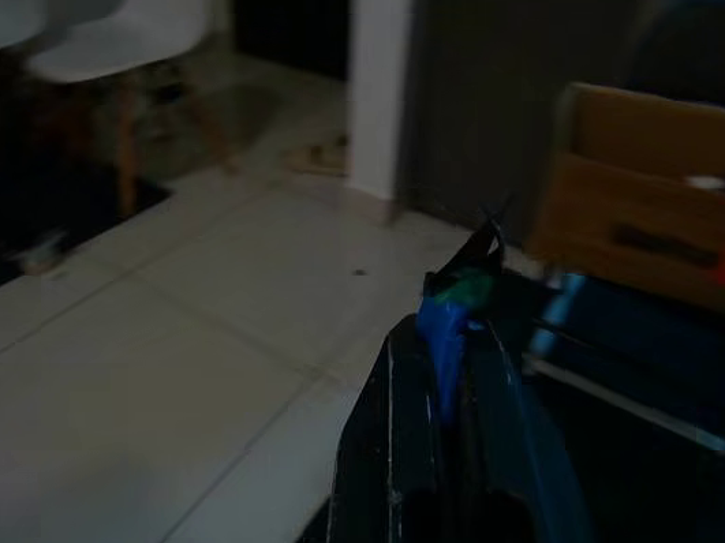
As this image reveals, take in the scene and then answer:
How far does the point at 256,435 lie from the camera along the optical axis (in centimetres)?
108.6

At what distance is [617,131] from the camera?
3.244 feet

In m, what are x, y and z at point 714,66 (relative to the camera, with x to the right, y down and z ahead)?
(0.627, -0.365, 0.945)

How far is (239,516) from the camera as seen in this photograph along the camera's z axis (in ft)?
3.170

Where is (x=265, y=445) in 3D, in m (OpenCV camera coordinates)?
(-0.180, 0.325, 1.071)

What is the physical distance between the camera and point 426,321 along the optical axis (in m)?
0.090

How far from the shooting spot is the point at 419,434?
7.3 centimetres

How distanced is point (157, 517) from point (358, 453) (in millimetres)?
1020

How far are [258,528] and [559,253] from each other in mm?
662

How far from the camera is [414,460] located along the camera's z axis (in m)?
0.069

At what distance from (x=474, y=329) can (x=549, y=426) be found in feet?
0.057

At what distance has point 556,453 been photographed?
0.072m

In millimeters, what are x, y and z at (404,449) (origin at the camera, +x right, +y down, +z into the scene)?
(5, 22, 71)

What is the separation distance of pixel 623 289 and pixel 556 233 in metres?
0.147

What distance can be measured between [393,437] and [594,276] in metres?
0.850

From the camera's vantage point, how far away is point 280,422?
1.113m

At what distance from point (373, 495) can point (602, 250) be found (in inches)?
32.30

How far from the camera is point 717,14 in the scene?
930 mm
